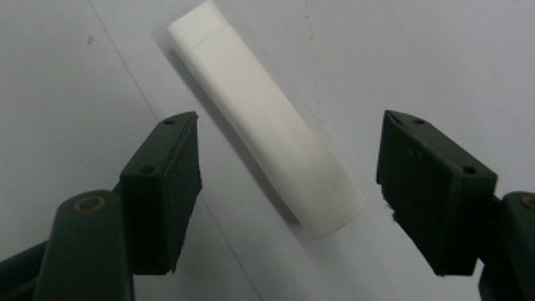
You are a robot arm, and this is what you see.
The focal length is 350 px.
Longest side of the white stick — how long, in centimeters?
Best guess, 9.0 cm.
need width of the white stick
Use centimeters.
Around 2.1 cm across.
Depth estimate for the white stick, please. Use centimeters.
Somewhere near 11.9 cm.
